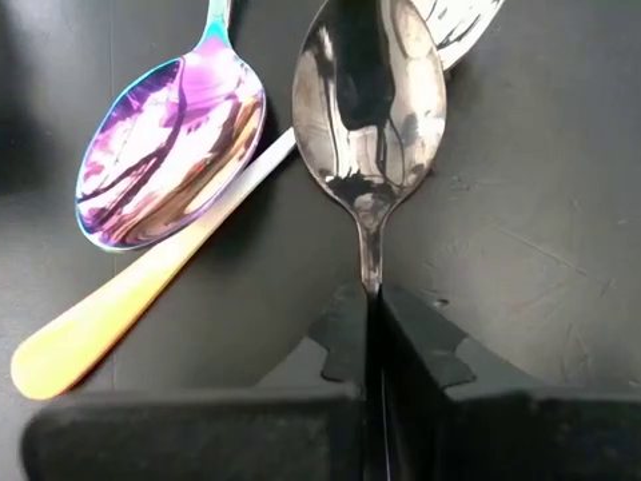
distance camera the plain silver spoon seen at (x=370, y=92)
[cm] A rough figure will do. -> about 11 centimetres
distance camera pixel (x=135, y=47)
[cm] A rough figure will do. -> about 13 centimetres
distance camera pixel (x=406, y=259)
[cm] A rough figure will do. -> about 11 centimetres
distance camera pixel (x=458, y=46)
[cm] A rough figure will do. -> about 11 centimetres
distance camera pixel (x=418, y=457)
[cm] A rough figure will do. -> about 7 centimetres
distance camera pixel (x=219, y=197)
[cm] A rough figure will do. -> about 12 centimetres
